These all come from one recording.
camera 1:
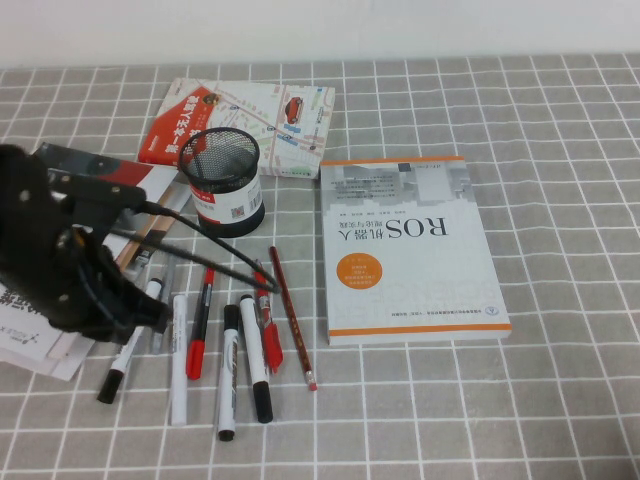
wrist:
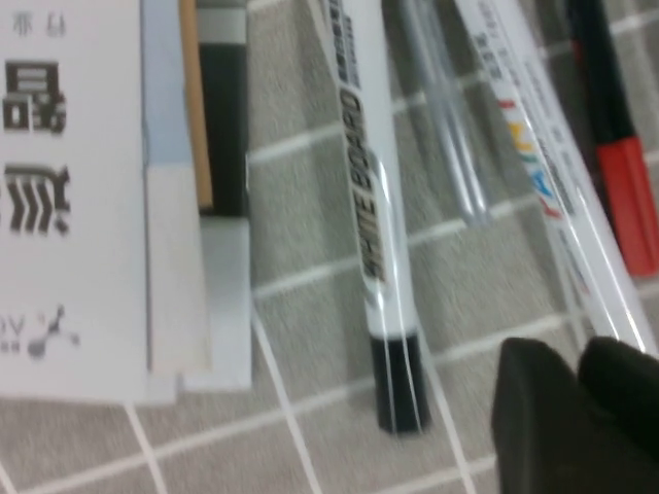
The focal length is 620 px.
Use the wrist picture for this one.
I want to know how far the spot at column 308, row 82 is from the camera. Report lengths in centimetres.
18.6 cm
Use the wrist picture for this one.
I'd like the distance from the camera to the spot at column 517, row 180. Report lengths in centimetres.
19.0 cm
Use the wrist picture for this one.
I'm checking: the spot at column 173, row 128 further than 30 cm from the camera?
no
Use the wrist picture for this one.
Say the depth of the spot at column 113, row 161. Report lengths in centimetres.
17.0 cm
